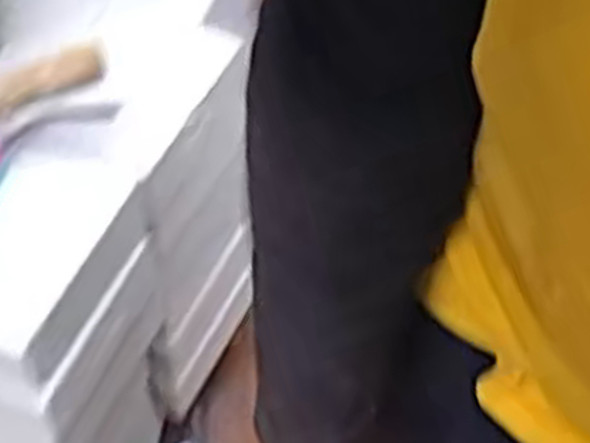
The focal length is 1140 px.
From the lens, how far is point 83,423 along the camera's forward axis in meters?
1.084

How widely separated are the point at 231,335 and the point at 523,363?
953 mm

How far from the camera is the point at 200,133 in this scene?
1113 millimetres

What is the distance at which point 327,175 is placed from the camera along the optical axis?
0.441 metres

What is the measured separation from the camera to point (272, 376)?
51.8 centimetres

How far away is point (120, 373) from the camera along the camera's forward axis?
1.162 meters

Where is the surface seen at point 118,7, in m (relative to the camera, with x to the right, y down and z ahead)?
(-0.189, -0.230, 1.236)

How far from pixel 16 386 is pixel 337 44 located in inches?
26.38

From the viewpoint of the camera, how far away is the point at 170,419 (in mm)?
1422

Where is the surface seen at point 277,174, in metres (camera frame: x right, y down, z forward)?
(-0.007, -0.019, 0.453)

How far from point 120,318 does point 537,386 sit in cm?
65.2

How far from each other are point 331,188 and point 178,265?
32.07 inches

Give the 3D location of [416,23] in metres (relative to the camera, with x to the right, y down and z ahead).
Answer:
(0.041, -0.066, 0.382)

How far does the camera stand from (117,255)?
105.6 cm

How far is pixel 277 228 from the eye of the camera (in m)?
0.474

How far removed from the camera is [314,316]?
0.489 m
